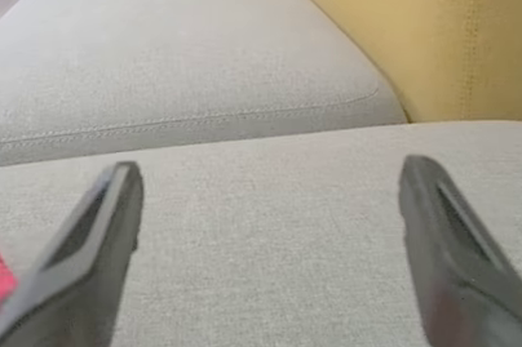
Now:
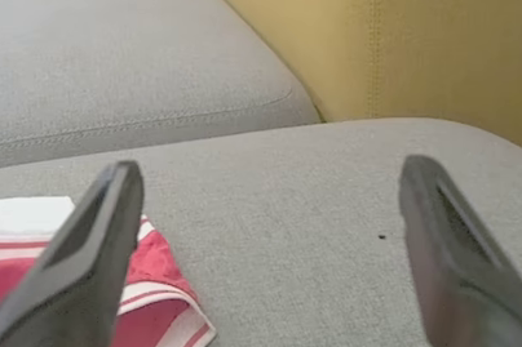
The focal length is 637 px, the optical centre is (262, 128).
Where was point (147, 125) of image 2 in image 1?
[231, 119]
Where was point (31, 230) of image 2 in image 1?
hidden
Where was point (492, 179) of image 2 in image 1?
out of view
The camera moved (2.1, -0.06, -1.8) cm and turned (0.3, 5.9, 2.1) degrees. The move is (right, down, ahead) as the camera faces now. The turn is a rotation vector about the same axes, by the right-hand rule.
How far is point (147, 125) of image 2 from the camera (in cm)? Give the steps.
Match in image 1: (231, 119)
Lens distortion: small
Corrected for the turn = (231, 119) rotated by (-0.3, -5.9, -2.1) degrees = (164, 125)
Shift in x = 164 − 147 = 17 px
Pixels from centre = 164 − 262 = -98 px
Depth = (focal length × move right − pixels from centre × move ahead) / shift = (637 × 2.1 − (-98) × (-1.8)) / 17 = (1337.7 − 176.4) / 17 = 1161.3 / 17 = 68.3 cm
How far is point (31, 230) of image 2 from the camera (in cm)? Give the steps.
Match in image 1: hidden, so can't triangulate
Estimated depth ≈ 33.4 cm
